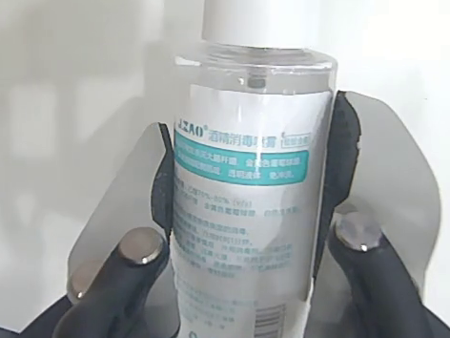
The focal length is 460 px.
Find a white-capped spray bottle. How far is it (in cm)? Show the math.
Location: (252, 125)
Endpoints: (178, 110), (329, 116)
Size in the image = √((329 - 178)² + (116 - 110)²) = 151 px
Actual size ≈ 3.6 cm
Depth = focal length · actual size / size in the image = 460 · 3.6 / 151 = 11.0 cm
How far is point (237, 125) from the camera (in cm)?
10.4
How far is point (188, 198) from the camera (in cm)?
11.2
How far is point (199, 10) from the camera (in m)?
0.165
